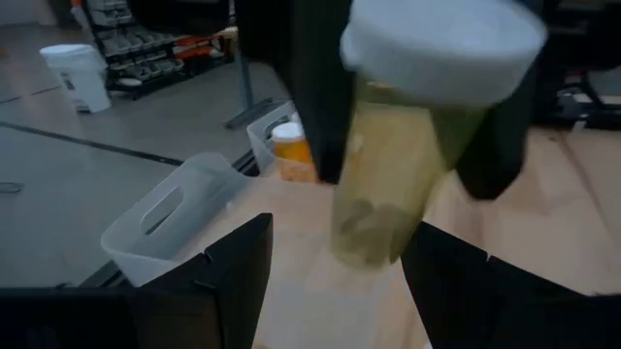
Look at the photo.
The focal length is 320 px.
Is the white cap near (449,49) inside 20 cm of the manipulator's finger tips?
yep
